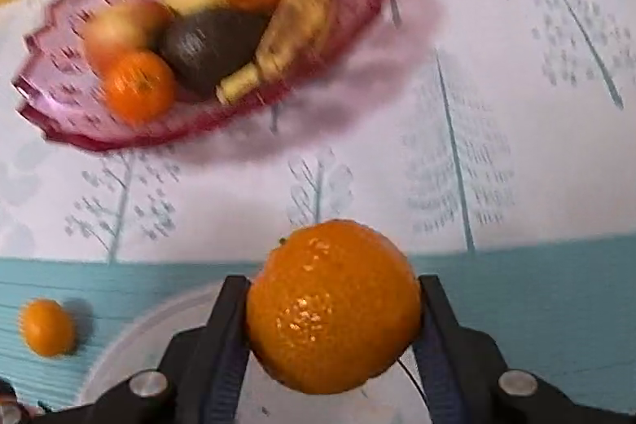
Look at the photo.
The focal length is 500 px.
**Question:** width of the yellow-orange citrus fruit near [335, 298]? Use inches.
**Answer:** Around 1.5 inches across.

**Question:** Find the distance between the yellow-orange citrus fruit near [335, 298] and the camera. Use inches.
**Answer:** Looks like 3.7 inches.

